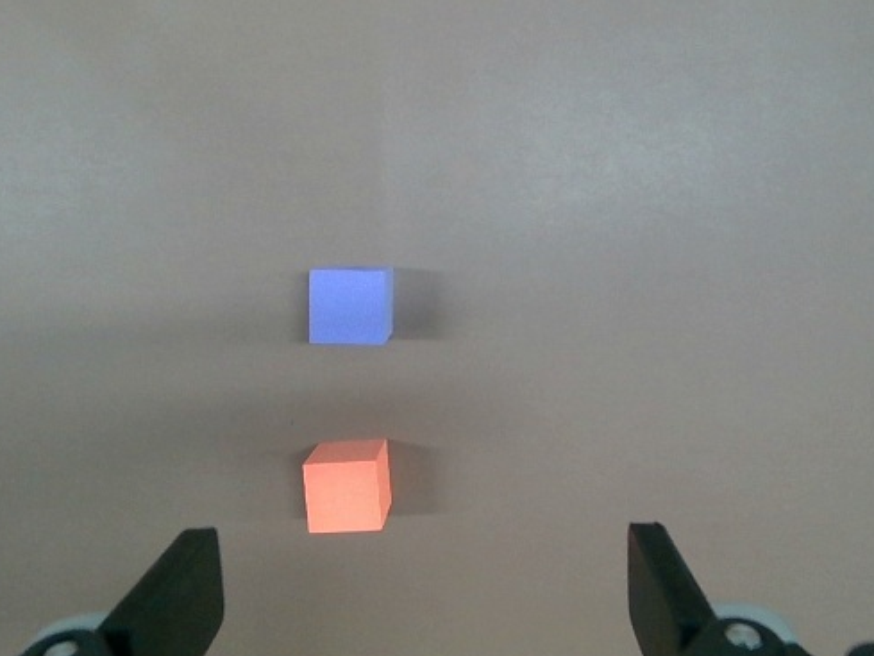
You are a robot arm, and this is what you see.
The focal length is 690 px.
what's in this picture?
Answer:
a blue cube and an orange cube sit on a plain grey-brown surface, with two dark gripper fingers at the bottom edge.
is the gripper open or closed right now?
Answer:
it's open
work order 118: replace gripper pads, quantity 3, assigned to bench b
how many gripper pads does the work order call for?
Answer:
3 pads
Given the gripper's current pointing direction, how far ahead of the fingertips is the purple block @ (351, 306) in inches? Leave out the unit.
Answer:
15.4
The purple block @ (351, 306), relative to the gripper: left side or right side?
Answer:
left
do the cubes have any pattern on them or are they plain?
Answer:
they look plain, each in a single solid colour with no pattern.
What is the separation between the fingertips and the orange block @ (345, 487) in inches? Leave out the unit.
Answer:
17.0
